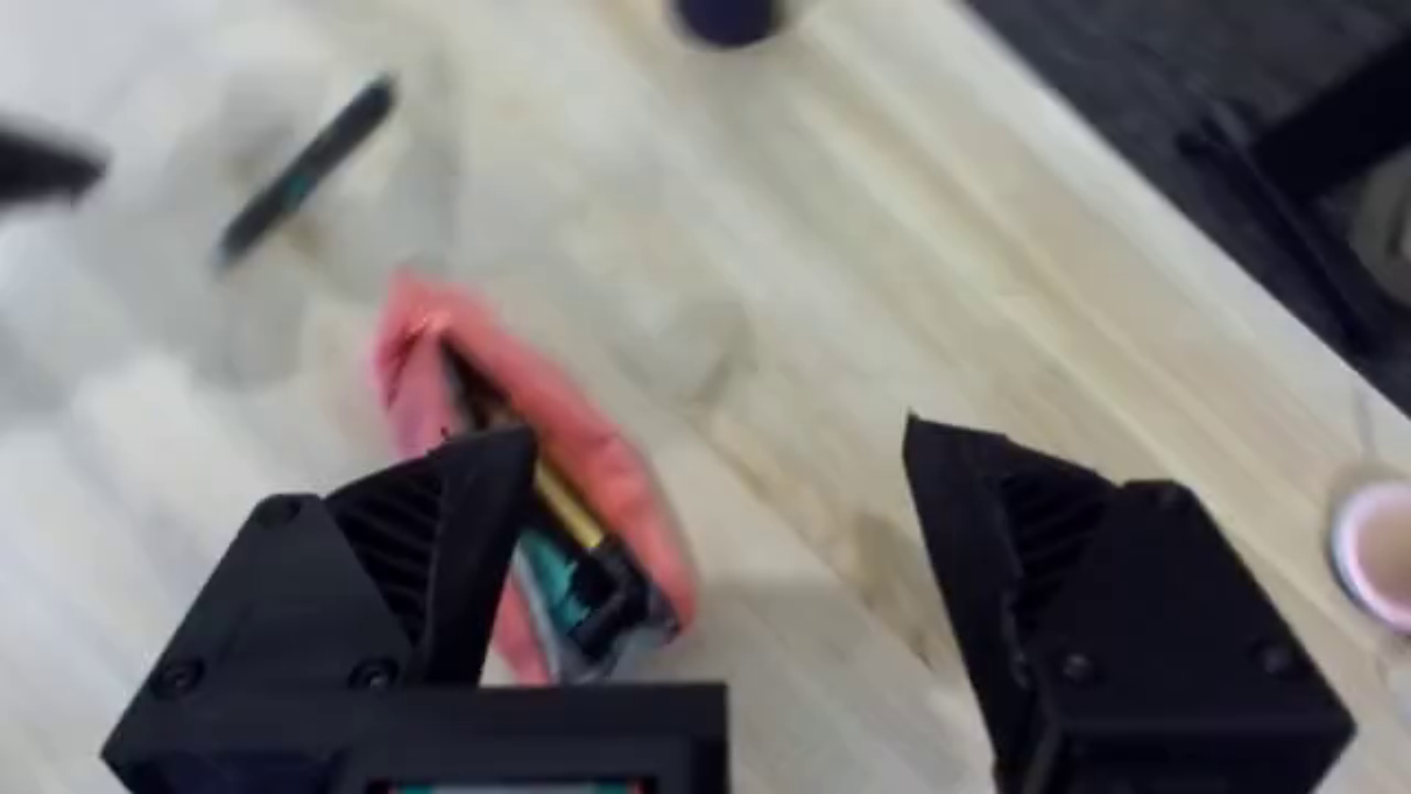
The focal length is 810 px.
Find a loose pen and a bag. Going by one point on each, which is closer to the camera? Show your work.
Loose pen: pixel (309, 164), depth ≈ 46.9 cm
Bag: pixel (605, 459), depth ≈ 38.1 cm
Comparison: 38.1 < 46.9
Answer: bag
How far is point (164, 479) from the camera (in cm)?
43.7
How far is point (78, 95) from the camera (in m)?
0.47
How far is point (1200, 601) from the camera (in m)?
0.12
